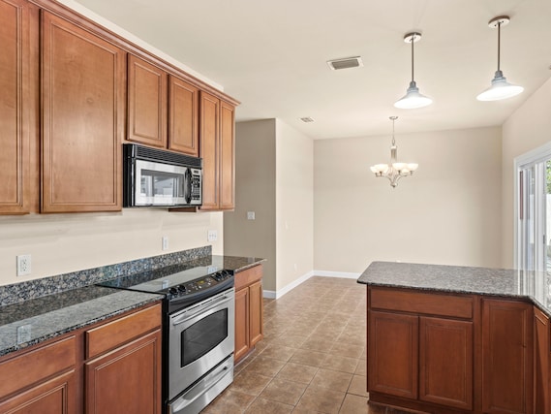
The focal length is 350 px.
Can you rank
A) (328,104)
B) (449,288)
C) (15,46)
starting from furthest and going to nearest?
1. (328,104)
2. (449,288)
3. (15,46)

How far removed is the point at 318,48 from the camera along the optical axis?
9.81 ft

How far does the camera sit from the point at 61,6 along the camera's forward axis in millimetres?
1968

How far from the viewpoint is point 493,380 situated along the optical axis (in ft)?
7.19

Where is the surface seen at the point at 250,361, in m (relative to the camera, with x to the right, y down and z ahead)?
(-0.23, 1.44, 3.30)

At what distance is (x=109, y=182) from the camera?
2.29 meters

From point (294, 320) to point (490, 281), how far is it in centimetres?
252

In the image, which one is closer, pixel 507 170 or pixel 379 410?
pixel 379 410

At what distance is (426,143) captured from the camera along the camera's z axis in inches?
246

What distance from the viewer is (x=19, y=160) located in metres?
1.80

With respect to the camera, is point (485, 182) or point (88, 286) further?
point (485, 182)

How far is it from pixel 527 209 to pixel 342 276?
10.8ft

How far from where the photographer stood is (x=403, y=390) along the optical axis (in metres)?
2.41

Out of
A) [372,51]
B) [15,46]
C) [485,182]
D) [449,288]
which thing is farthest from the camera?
[485,182]

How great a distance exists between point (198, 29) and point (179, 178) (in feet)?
3.77

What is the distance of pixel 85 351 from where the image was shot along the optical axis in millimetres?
1725

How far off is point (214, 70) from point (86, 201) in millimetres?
1980

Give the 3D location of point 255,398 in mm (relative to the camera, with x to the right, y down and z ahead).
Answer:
(-153, 1459, 2682)

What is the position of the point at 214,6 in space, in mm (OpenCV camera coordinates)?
(-410, -1354, 2387)

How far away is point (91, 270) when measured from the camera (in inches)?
97.6

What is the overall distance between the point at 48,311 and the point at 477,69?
13.0 ft

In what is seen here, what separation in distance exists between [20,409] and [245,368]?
1958 mm

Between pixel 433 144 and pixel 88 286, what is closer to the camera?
pixel 88 286
